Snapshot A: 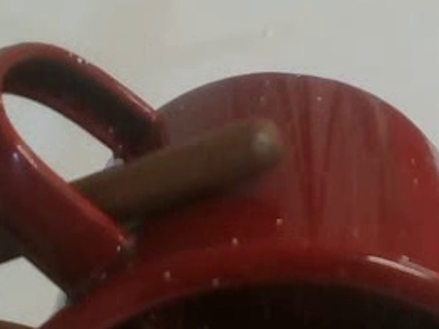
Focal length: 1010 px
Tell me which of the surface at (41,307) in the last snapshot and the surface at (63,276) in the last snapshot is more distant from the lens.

The surface at (41,307) in the last snapshot

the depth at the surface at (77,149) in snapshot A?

416 millimetres

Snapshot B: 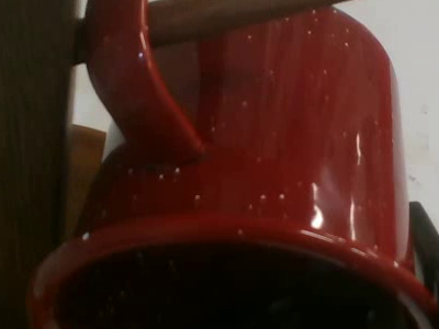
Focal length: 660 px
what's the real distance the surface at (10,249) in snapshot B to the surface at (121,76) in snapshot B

84 millimetres

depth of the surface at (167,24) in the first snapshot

478 millimetres

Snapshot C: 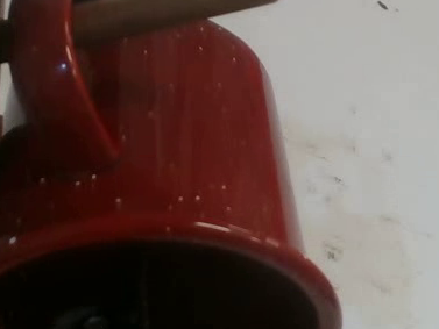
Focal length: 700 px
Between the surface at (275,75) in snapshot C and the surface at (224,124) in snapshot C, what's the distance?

217 millimetres

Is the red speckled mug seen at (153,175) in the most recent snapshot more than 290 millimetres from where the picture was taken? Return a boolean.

False

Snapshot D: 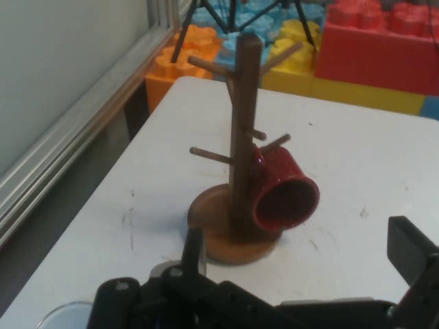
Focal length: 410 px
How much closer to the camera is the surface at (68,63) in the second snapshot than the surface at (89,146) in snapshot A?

273 millimetres

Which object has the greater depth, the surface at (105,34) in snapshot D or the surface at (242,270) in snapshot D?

The surface at (105,34) in snapshot D

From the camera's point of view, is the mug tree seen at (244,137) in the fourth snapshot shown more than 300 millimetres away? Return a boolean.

True

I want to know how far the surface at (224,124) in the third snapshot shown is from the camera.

184 millimetres

